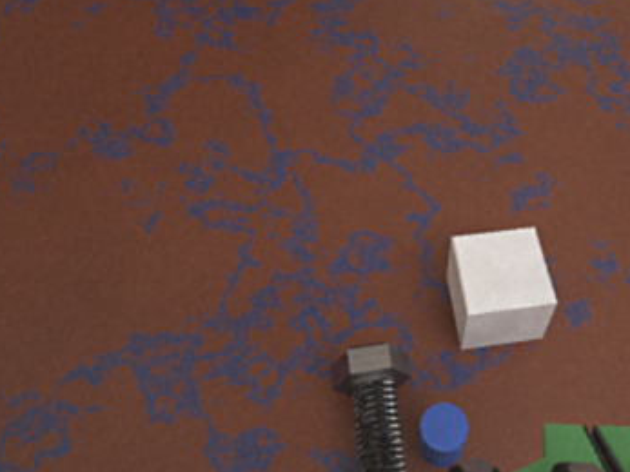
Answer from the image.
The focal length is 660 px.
How far are the point at (68, 293) and the bolt seen at (378, 432) from each other? Report lengths in centimeters. Roughly is fine. 18 cm.
Compute the depth of the cap seen at (442, 434) in camera coordinates. Report lengths in centimeters. Roughly is fine. 28 cm.
Okay, the block seen at (500, 287) versus the point at (68, 293): which one's closer to the camera? The block seen at (500, 287).
camera-to-point at (175, 347) minus camera-to-bolt seen at (378, 432)? Report lengths in centimeters. Roughly is fine. 6 cm.
What depth would a depth sensor at the camera report for the point at (6, 451)? Report lengths in centimeters. Roughly is fine. 33 cm.
